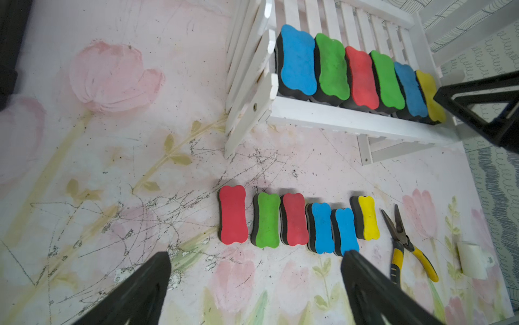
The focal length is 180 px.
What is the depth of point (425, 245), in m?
0.381
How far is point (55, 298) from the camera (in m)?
0.186
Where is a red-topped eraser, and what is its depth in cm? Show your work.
Position in the image: (233, 214)
Edge pixels: (219, 215), (245, 214)
Span in pixels = √((245 - 219)² + (215 - 214)²) = 26 px
Real span ≈ 3.5 cm
Distance = focal length × real span / span in pixels = 180 × 3.5 / 26 = 24.2 cm
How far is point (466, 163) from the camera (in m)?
0.514
